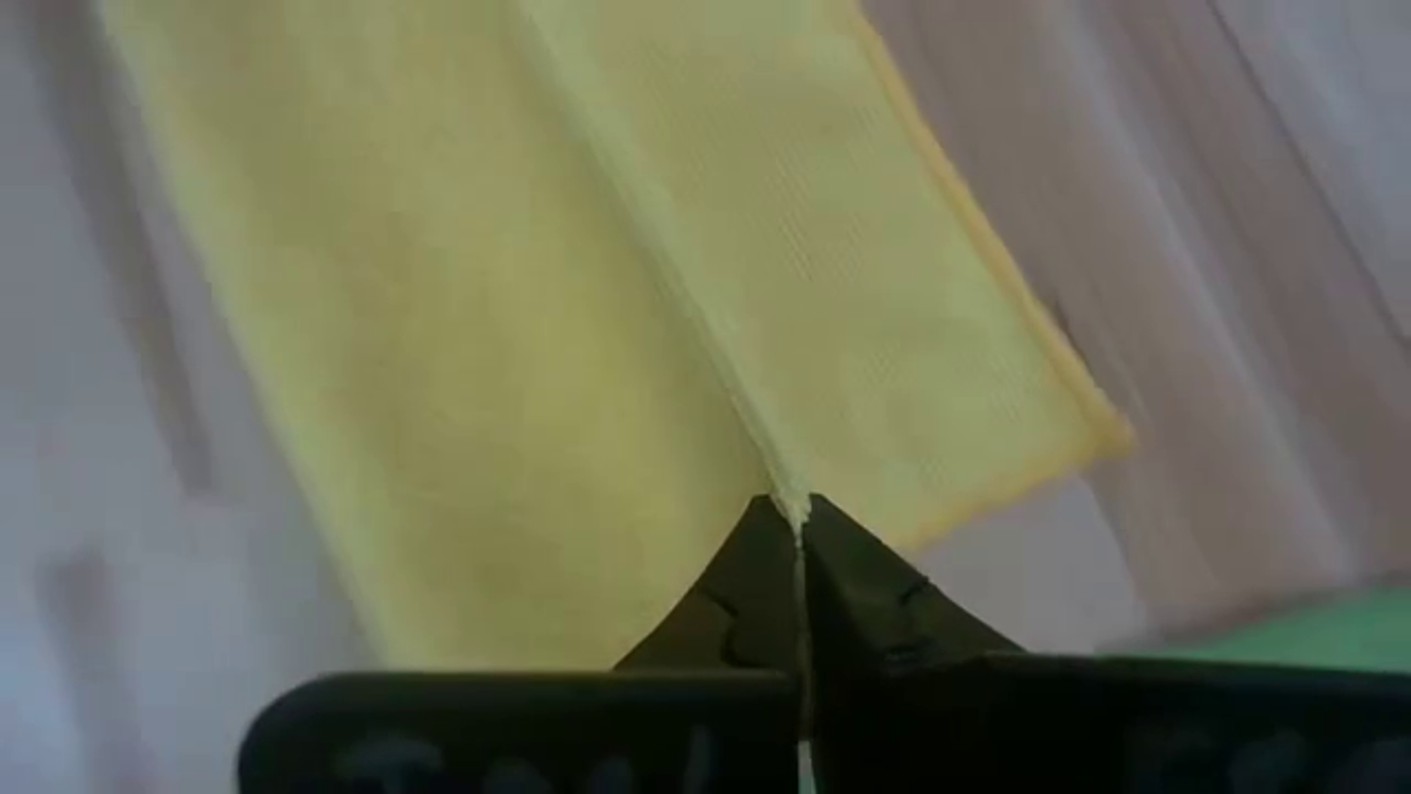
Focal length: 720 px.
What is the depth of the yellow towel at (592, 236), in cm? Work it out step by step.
True size ~ 16.0 cm
Opposite edges: (258, 381), (908, 100)
Size in the image = sqrt((908 - 258)**2 + (381 - 100)**2) = 708 px
Depth = focal length * true size / size in the image = 720 * 16.0 / 708 = 16.3 cm
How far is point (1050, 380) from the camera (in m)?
0.155
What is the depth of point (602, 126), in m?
0.161
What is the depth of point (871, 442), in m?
0.155
